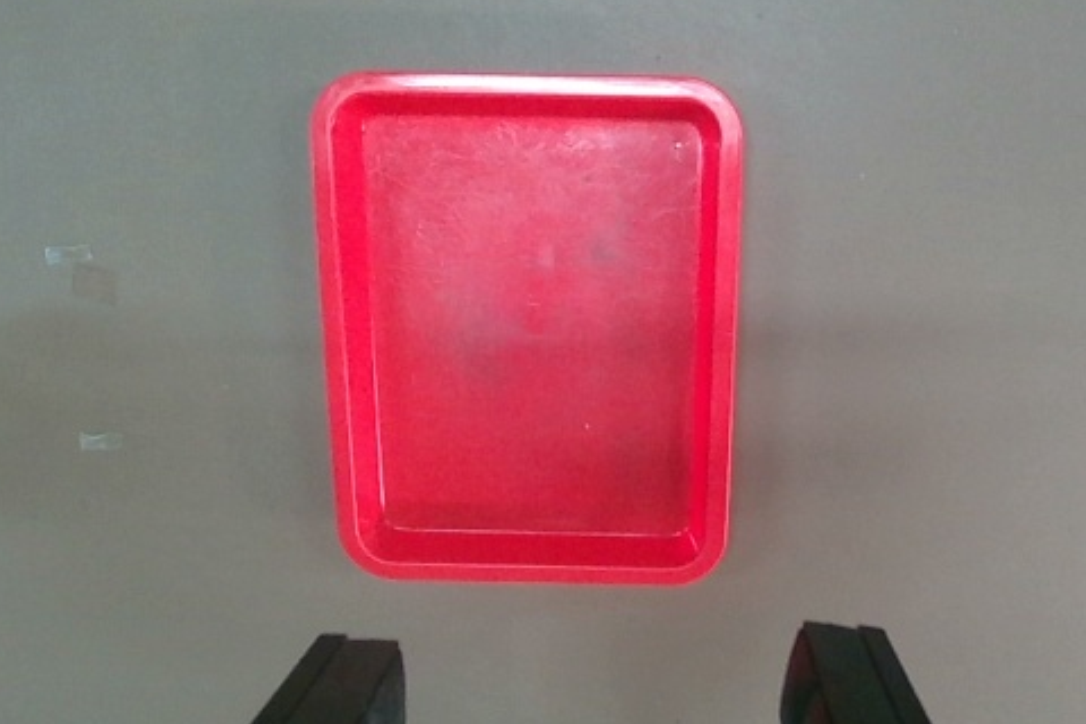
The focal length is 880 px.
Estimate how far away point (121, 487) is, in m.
0.619
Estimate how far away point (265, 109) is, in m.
0.557
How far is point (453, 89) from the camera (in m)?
0.527
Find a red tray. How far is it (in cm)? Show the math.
Location: (528, 231)
Opposite edges: (522, 579), (528, 77)
Apparent size = √((528 − 522)² + (579 − 77)²) = 502 px
Actual size ≈ 32.9 cm
Distance from the camera = focal length × actual size / apparent size = 880 × 32.9 / 502 = 57.7 cm
